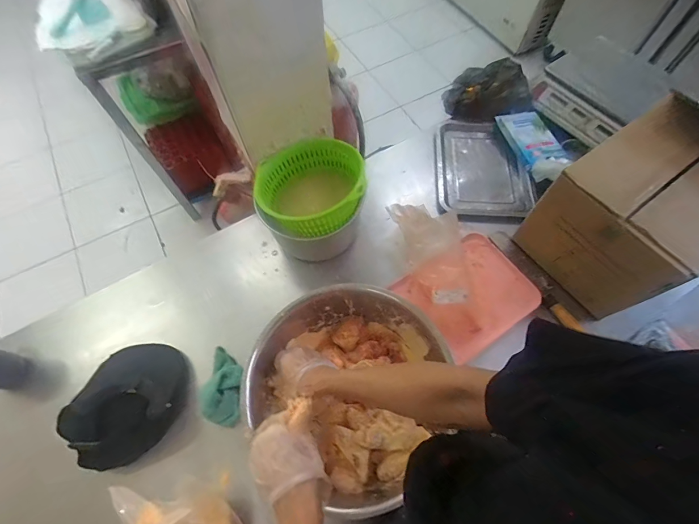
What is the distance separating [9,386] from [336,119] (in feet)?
3.035

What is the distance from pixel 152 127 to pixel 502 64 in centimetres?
150.7

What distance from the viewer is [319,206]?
79.3cm

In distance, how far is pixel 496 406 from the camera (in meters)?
0.387

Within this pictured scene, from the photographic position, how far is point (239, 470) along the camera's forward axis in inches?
28.82

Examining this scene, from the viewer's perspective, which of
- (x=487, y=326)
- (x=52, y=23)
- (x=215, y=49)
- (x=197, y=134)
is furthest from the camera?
(x=197, y=134)

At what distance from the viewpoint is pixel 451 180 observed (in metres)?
0.893

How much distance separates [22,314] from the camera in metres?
1.680

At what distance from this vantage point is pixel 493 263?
783 millimetres

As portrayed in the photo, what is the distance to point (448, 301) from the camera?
696mm

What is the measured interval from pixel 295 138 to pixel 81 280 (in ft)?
5.470

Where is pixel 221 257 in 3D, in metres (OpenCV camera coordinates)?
(-0.313, -0.012, 0.843)

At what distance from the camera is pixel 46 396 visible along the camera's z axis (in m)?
0.728

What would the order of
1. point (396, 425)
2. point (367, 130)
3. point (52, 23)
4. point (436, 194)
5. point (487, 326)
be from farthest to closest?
point (367, 130)
point (52, 23)
point (436, 194)
point (487, 326)
point (396, 425)

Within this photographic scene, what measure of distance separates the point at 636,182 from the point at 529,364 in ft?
2.002

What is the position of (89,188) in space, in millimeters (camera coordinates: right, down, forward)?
(-1483, -419, 1961)

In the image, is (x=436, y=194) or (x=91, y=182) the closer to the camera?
(x=436, y=194)

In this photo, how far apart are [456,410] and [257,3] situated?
62.9 cm

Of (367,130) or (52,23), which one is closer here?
(52,23)

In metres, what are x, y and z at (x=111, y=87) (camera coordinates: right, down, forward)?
(-1.133, -0.833, 1.637)

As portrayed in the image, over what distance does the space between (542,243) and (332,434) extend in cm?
57.2

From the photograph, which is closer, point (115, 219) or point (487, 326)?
point (487, 326)

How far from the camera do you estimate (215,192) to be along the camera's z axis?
34.02 inches
